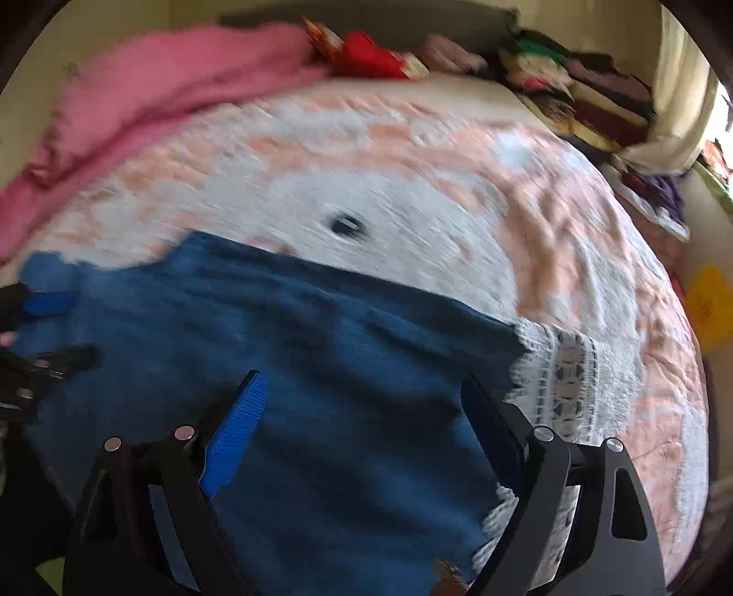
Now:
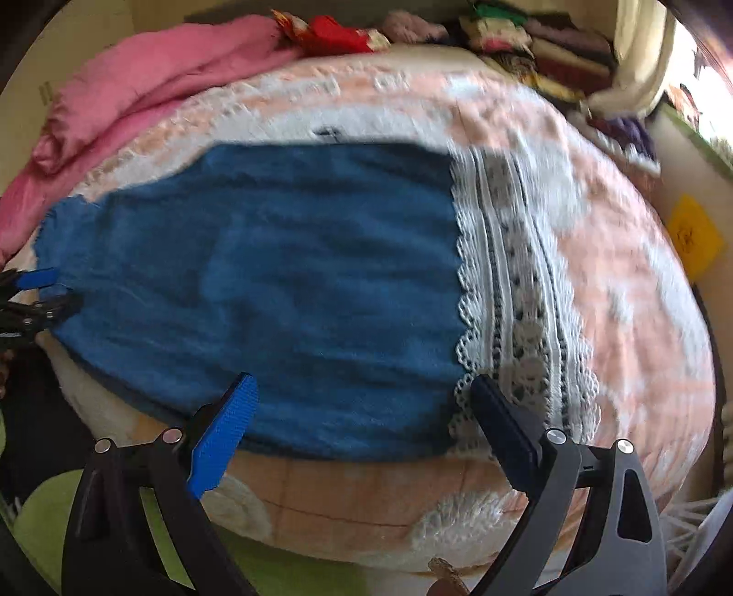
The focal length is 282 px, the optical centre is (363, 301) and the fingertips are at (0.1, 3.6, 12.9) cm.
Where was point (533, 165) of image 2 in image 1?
[601, 321]
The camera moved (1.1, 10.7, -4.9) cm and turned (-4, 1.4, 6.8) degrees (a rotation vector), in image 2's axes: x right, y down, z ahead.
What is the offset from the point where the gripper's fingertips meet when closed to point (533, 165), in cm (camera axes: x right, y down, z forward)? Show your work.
Match in image 1: (601, 321)
Lens distortion: too large to triangulate
Depth by eye ≈ 20.5 cm
Right of the camera ≈ 15.8 cm
Down from the camera ≈ -12.7 cm
From the fingertips = (right, down, depth) − fingertips = (15.8, -12.7, 20.5) − (0.1, 3.6, 12.9) = (15.7, -16.3, 7.6) cm
Would the fingertips close on that exact spot? no
